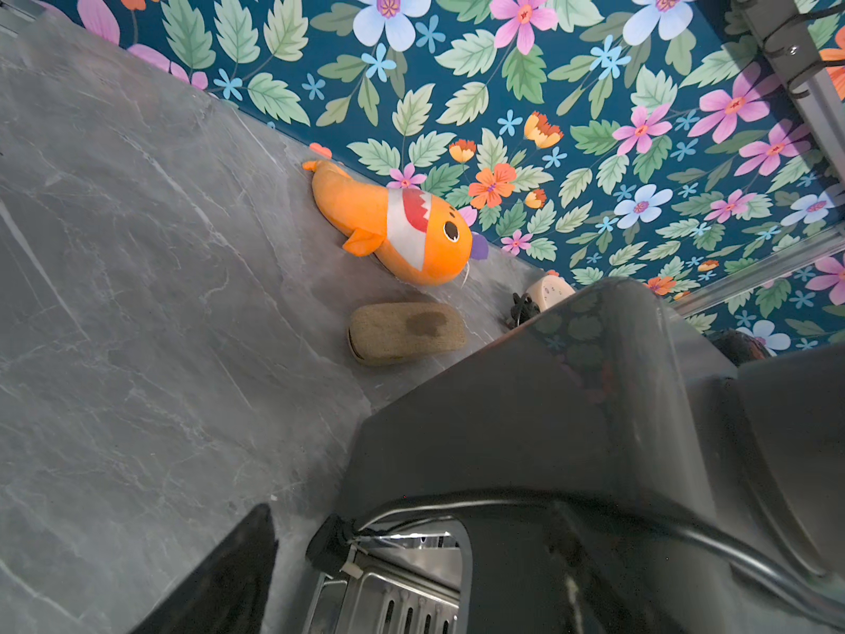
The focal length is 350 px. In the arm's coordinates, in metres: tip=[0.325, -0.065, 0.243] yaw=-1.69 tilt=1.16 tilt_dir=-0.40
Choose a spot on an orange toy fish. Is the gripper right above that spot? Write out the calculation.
Orange toy fish: at (402, 225)
Where the gripper would land: (243, 558)
Error right in the image ~ 0.072 m
Error up in the image ~ 0.290 m
Image right, in the arm's axes = (cos(yaw), sin(yaw)) = (cos(-1.69), sin(-1.69)) = (-0.119, -0.993)
Image up, in the arm's axes = (-sin(yaw), cos(yaw)) = (0.993, -0.119)
Move = error right * image right + error up * image up = 0.072 * (-0.119, -0.993) + 0.290 * (0.993, -0.119) = (0.279, -0.106) m
Target = tip + move = (0.325, -0.065) + (0.279, -0.106) = (0.604, -0.171) m
Length of the move = sqrt(0.279**2 + (-0.106)**2) = 0.298 m
Lined up (within 0.02 m)? 0.298 >= 0.02, so no
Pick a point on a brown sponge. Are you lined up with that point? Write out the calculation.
Brown sponge: at (395, 333)
Where the gripper would land: (243, 558)
Error right in the image ~ 0.094 m
Error up in the image ~ 0.191 m
Image right, in the arm's axes = (cos(yaw), sin(yaw)) = (cos(-1.69), sin(-1.69)) = (-0.119, -0.993)
Image up, in the arm's axes = (-sin(yaw), cos(yaw)) = (0.993, -0.119)
Move = error right * image right + error up * image up = 0.094 * (-0.119, -0.993) + 0.191 * (0.993, -0.119) = (0.178, -0.116) m
Target = tip + move = (0.325, -0.065) + (0.178, -0.116) = (0.503, -0.181) m
Length of the move = sqrt(0.178**2 + (-0.116)**2) = 0.212 m
Lined up (within 0.02 m)? 0.212 >= 0.02, so no
